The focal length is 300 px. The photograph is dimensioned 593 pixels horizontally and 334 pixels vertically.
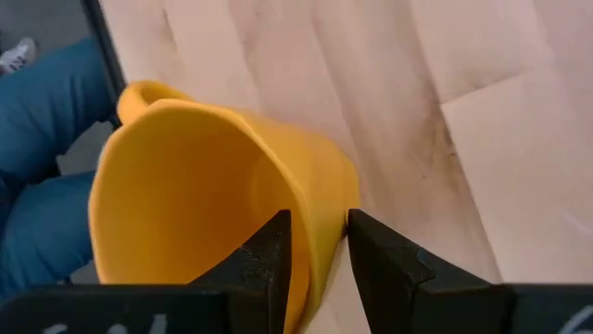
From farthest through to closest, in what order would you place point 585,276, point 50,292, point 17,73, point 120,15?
point 17,73
point 120,15
point 585,276
point 50,292

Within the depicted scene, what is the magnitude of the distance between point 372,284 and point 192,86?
18.1 centimetres

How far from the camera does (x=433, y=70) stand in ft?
0.489

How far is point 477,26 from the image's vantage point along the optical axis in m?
0.139

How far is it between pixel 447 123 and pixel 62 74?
723mm

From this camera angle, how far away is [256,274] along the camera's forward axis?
61 mm

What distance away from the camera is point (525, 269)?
0.474ft

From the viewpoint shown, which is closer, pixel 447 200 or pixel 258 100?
pixel 447 200

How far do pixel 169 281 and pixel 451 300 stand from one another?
0.104 m

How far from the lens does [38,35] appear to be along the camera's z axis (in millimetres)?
1516

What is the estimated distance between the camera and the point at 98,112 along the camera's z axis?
2.164 ft

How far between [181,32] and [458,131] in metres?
0.187

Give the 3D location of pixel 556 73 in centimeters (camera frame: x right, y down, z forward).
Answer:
(11.5, -4.2, 13.0)

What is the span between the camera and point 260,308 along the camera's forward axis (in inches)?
2.09

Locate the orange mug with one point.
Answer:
(214, 196)

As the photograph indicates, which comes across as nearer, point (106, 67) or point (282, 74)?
point (282, 74)

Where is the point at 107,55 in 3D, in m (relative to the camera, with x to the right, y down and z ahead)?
(-0.150, -0.092, 0.238)

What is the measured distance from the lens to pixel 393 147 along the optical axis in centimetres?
16.2
